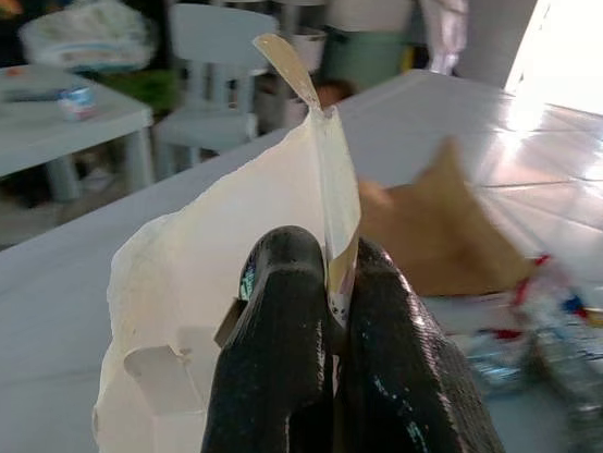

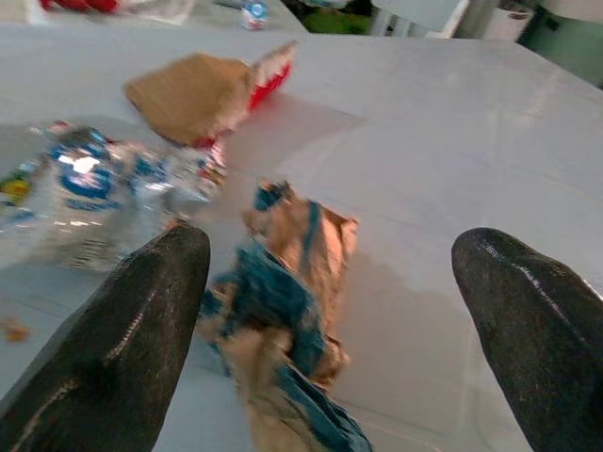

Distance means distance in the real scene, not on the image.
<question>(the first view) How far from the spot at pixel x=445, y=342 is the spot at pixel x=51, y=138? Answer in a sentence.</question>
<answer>They're about 1003 mm apart.</answer>
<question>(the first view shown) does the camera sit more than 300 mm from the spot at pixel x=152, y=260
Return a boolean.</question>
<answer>False</answer>
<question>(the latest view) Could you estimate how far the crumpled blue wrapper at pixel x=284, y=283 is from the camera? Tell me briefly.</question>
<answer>Roughly 106 mm from the viewpoint.</answer>
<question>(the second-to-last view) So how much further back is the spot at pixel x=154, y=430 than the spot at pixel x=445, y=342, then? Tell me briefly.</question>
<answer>48 mm more distance.</answer>
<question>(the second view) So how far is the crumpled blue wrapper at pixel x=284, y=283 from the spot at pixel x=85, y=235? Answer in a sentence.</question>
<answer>It comes to 72 mm.</answer>
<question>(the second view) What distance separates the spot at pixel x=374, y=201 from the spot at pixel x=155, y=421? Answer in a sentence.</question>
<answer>They're about 156 mm apart.</answer>
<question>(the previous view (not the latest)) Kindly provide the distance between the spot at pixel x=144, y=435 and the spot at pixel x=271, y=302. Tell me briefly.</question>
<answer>Looks like 73 mm.</answer>
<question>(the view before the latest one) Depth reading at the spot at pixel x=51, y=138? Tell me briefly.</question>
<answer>About 891 mm from the camera.</answer>
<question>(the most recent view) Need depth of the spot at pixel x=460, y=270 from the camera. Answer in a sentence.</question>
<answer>It's 99 mm away.</answer>
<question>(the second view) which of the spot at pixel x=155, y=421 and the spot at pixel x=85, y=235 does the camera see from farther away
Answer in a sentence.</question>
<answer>I'd go with the spot at pixel x=85, y=235.</answer>
